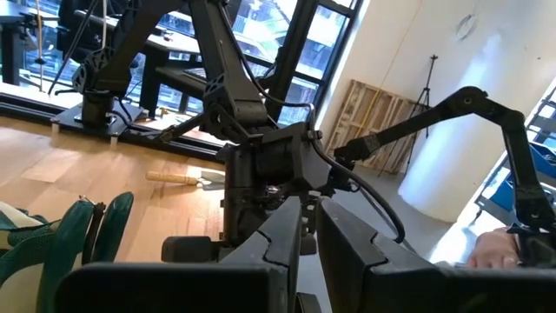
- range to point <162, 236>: 41.5 centimetres
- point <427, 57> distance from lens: 317.4 centimetres
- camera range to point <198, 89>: 105.3 centimetres
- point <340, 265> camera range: 7.4 centimetres
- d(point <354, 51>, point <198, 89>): 256.3 centimetres
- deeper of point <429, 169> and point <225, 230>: point <429, 169>
